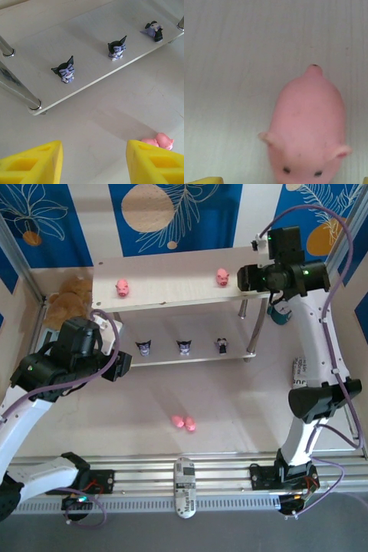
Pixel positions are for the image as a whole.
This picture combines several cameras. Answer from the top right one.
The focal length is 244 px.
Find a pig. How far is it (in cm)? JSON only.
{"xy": [306, 133], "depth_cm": 8.6}
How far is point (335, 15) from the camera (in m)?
0.136
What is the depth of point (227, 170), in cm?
10.8
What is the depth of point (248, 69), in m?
0.127
